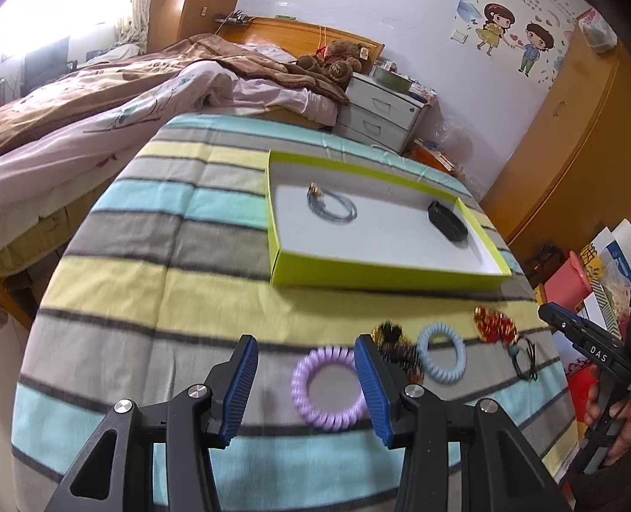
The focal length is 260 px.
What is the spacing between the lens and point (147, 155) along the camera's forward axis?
0.803ft

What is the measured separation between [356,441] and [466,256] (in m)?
0.268

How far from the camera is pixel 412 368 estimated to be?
15.5cm

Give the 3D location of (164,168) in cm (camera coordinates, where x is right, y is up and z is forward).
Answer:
(-15.9, 9.6, 23.4)

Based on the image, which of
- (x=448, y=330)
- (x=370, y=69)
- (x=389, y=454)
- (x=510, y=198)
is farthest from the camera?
(x=370, y=69)

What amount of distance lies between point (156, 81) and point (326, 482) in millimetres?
1065

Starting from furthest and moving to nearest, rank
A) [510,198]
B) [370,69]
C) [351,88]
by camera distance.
[370,69], [351,88], [510,198]

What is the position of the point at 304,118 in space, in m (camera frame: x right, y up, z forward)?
(-0.048, 0.628, 1.068)

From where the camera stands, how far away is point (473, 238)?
0.316m

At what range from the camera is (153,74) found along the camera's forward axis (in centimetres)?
62.8

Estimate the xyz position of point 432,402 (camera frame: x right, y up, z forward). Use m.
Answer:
(0.037, -0.045, 0.066)

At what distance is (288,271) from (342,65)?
4.413 feet

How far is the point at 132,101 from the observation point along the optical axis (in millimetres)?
433

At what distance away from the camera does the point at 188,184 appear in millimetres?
227

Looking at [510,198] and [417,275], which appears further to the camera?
[510,198]

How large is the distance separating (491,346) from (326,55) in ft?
5.549

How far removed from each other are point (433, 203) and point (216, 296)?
300mm

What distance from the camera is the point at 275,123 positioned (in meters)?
0.389

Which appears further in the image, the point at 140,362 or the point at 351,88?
the point at 351,88

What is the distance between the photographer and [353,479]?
4.17 inches

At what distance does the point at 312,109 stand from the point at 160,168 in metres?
1.005

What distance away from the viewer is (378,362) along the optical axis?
0.299ft

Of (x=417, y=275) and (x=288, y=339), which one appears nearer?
(x=288, y=339)
